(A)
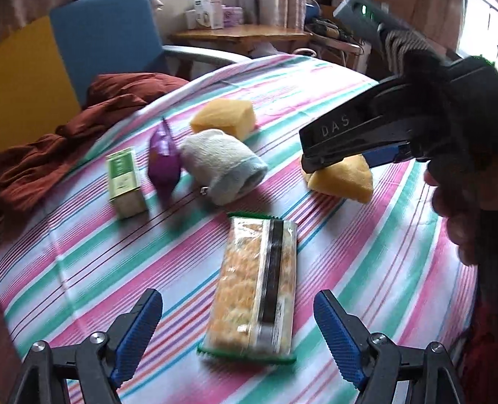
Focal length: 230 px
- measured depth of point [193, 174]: 7.8 inches
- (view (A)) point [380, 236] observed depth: 7.2 inches
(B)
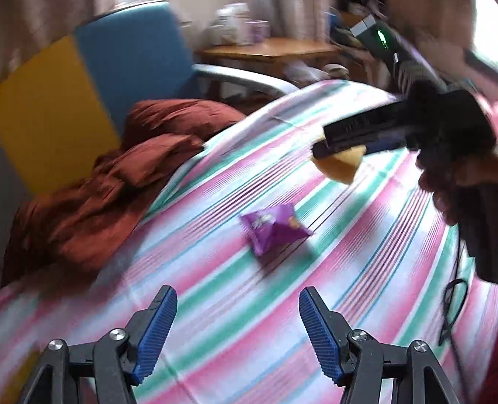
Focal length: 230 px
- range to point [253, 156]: 13.4 inches
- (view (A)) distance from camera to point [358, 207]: 8.0 inches
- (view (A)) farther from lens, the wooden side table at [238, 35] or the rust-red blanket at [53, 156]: The wooden side table
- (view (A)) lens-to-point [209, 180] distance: 7.5 inches
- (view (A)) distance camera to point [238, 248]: 6.1 inches
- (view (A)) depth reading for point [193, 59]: 25.8 inches
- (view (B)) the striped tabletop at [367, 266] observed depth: 8.2 inches
